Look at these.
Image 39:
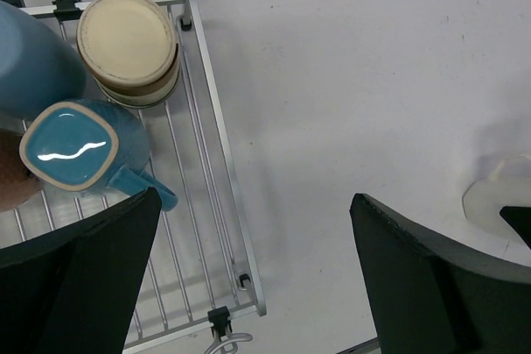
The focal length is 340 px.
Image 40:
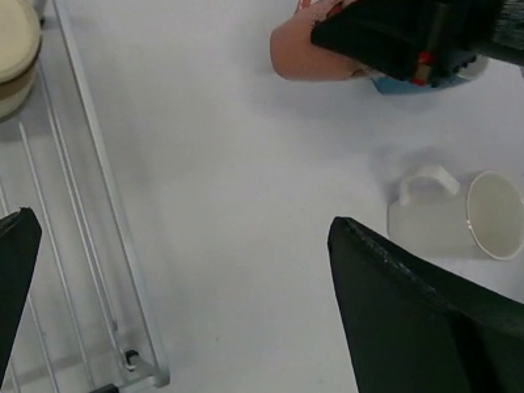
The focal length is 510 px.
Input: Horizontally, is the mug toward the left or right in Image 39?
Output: left
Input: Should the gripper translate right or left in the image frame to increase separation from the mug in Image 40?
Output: left
